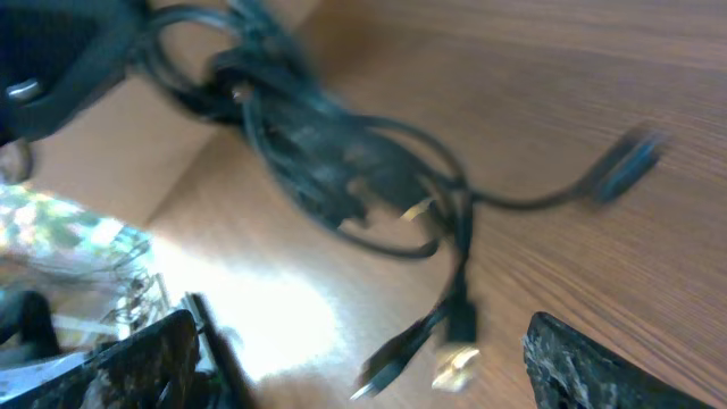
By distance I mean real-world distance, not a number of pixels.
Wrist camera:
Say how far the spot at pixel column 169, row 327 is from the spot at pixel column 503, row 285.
33 centimeters
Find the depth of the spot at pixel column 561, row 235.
35 centimeters
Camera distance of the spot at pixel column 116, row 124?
76 centimeters
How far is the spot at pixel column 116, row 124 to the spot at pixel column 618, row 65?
87 centimeters
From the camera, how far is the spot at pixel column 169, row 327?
8 centimeters
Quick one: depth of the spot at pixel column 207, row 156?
86 centimeters
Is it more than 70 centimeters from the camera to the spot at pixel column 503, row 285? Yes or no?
no
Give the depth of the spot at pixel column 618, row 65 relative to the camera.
39 centimeters
